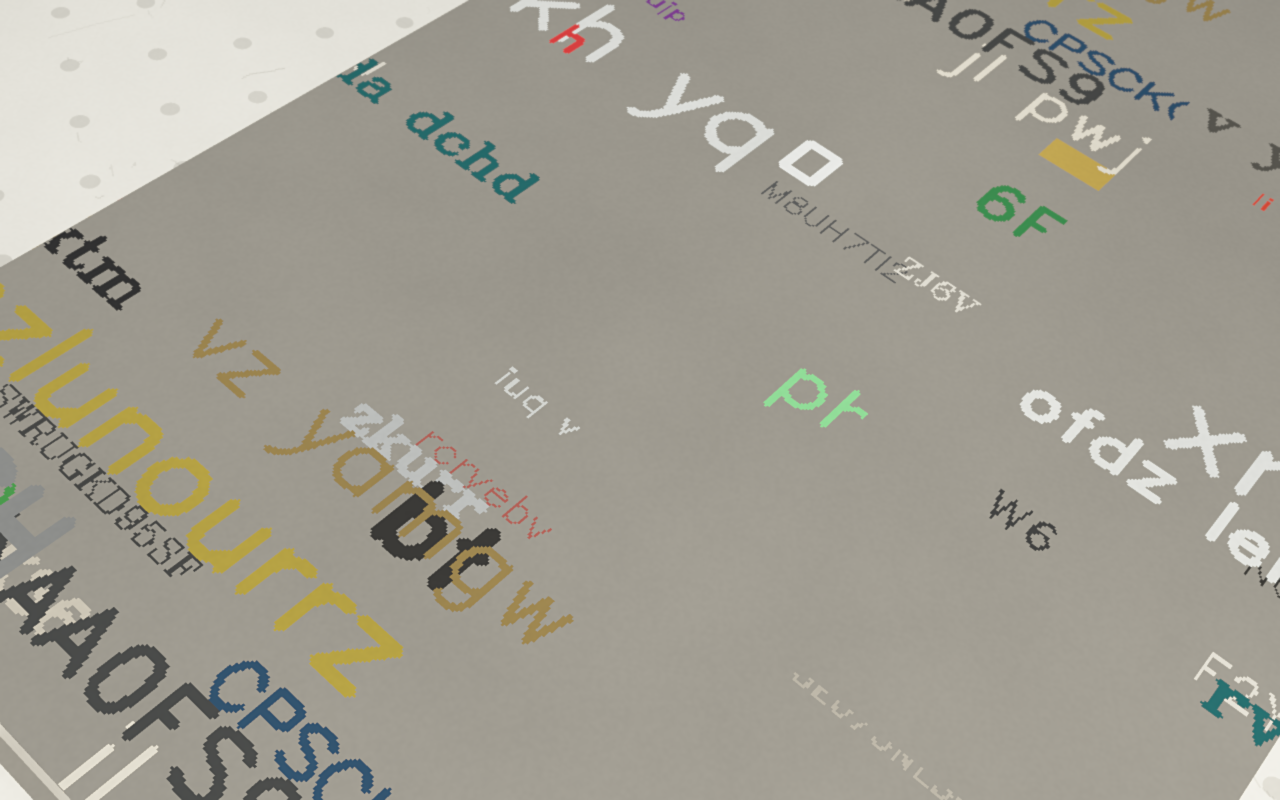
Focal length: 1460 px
Depth estimate for point 376,261, please. Give it in inches. Number only.
7.9
Depth estimate for point 129,610, please. Give it in inches. Number only.
6.5
Depth estimate for point 956,459, please. Give it in inches. Number only.
7.5
Depth estimate for point 612,305, please. Give it in inches. Number only.
7.9
Depth estimate for point 1146,320, please. Give it in inches. Number only.
8.3
Depth estimate for point 537,661, please. Give it in inches. Number only.
6.6
Work out how far point 173,712 is from the camera's viewpoint. Give it in inches. Number only.
6.2
what is distance between point 956,459 and point 376,261
Give it in inches. Number only.
3.3
